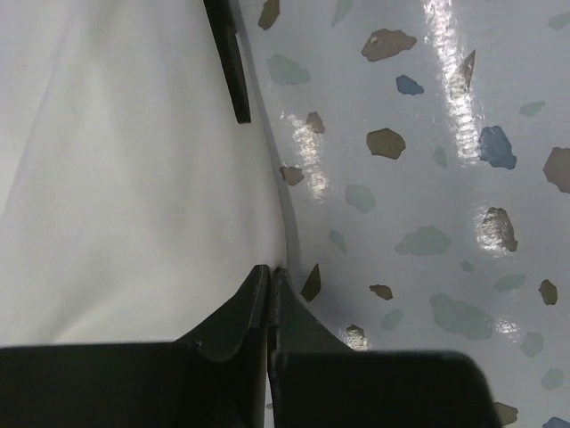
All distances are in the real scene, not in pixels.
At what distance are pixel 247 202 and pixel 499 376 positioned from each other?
132mm

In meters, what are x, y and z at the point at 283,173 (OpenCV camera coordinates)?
(-0.003, -0.019, 0.156)

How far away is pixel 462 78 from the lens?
134 mm

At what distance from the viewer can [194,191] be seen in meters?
0.162

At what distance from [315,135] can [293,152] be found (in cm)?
1.2

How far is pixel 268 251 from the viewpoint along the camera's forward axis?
6.25 inches

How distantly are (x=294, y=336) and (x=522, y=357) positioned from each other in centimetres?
11.9

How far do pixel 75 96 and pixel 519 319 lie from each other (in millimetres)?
225

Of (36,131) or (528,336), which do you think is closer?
(528,336)

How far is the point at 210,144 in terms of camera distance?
0.157m

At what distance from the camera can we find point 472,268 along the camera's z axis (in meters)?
0.142

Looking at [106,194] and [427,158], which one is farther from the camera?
[106,194]

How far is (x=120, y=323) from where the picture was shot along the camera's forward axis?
0.181 m

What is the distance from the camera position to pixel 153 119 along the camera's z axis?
16.1cm

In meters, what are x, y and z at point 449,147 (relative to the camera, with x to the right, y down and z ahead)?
(0.064, -0.028, 0.139)

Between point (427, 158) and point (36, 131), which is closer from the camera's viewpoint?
point (427, 158)

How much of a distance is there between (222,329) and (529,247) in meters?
0.124

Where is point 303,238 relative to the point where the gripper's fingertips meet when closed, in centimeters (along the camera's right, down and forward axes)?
(1.4, -1.5, 0.9)

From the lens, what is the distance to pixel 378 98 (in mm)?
142

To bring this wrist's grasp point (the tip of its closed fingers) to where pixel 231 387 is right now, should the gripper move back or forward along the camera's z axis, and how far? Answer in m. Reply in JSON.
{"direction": "back", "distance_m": 0.099}

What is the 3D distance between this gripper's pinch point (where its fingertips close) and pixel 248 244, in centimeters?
2.0

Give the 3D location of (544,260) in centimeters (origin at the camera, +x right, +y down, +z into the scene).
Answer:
(10.0, 1.7, 13.6)

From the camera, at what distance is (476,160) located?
0.137 meters

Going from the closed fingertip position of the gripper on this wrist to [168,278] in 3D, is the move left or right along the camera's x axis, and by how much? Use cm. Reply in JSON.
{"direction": "left", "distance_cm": 5.2}

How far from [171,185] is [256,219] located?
1.75 inches
